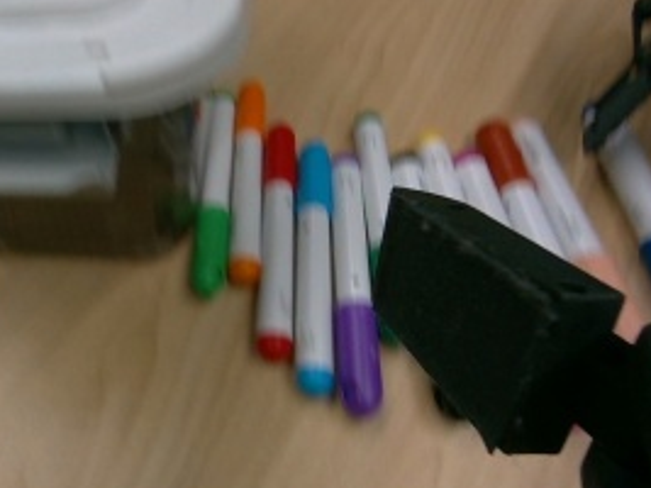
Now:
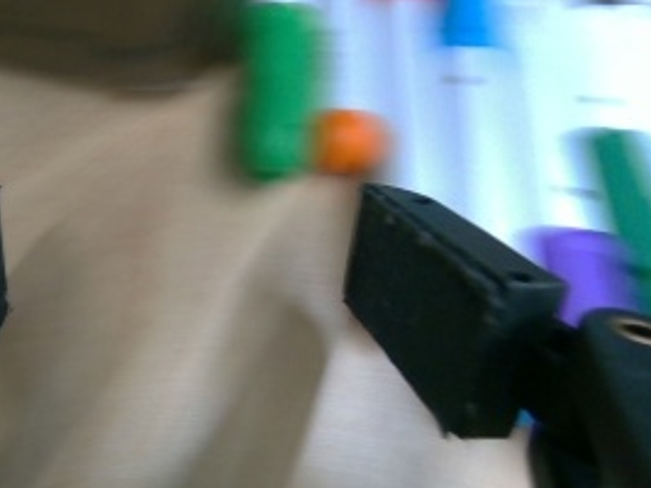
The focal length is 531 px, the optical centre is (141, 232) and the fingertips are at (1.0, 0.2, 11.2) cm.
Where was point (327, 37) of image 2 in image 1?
[233, 215]
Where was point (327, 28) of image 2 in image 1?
[233, 210]
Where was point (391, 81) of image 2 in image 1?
[263, 236]
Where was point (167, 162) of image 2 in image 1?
[163, 292]
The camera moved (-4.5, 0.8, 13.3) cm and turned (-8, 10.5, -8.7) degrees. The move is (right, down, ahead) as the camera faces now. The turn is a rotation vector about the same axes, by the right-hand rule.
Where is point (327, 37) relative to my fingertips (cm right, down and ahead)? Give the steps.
Same point in image 1: (233, 215)
Lens distortion: small
Corrected for the turn = (233, 215) rotated by (8, -10.5, 8.7) degrees = (143, 148)
Shift in x = 143 − 327 = -184 px
Pixels from centre = 143 − 141 = 2 px
Depth = (focal length × move right − pixels from centre × move ahead) / shift = (531 × (-4.5) − 2 × 13.3) / (-184) = (-2389.5 − 26.6) / (-184) = -2416.1 / (-184) = 13.1 cm
Right of the camera = (x − centre x) × depth / focal length = (327 − 141) × 13.1 / 531 = 4.6 cm
Down from the camera = (y − centre y) × depth / focal length = (37 − 232) × 13.1 / 531 = -4.8 cm
From the fingertips = (right, down, depth) − fingertips = (4.6, -4.8, 13.1) − (1.0, 0.2, 11.2) = (3.6, -5.0, 1.9) cm
Between the fingers? no
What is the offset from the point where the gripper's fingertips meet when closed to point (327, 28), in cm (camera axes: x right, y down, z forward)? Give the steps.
Same point in image 1: (233, 210)
Lens distortion: small
Corrected for the turn = (233, 210) rotated by (8, -10.5, 8.7) degrees = (143, 143)
Shift in x = 143 − 327 = -184 px
Pixels from centre = 143 − 141 = 2 px
Depth = (focal length × move right − pixels from centre × move ahead) / shift = (531 × (-4.5) − 2 × 13.3) / (-184) = (-2389.5 − 26.6) / (-184) = -2416.1 / (-184) = 13.1 cm
Right of the camera = (x − centre x) × depth / focal length = (327 − 141) × 13.1 / 531 = 4.6 cm
Down from the camera = (y − centre y) × depth / focal length = (28 − 232) × 13.1 / 531 = -5.0 cm
From the fingertips = (right, down, depth) − fingertips = (4.6, -5.0, 13.1) − (1.0, 0.2, 11.2) = (3.6, -5.2, 1.9) cm
Between the fingers? no
